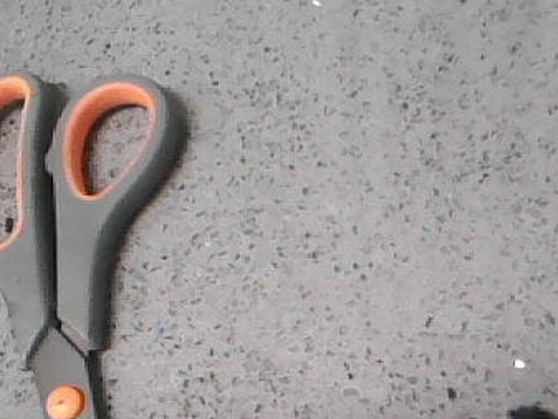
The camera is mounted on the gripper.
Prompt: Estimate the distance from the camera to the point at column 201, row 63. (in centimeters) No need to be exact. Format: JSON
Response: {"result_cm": 29}

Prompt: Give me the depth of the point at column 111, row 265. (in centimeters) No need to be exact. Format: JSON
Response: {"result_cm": 25}

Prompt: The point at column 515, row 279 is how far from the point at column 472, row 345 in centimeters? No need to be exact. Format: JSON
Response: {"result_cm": 2}

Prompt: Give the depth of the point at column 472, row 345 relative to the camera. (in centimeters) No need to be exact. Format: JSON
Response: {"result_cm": 22}

